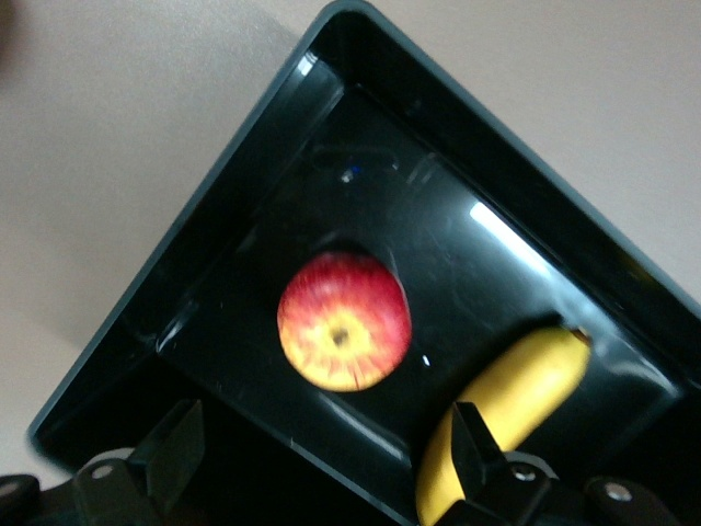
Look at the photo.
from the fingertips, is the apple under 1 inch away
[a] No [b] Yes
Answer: a
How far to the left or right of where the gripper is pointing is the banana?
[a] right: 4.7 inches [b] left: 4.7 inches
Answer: a
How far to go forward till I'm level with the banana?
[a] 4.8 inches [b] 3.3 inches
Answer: b
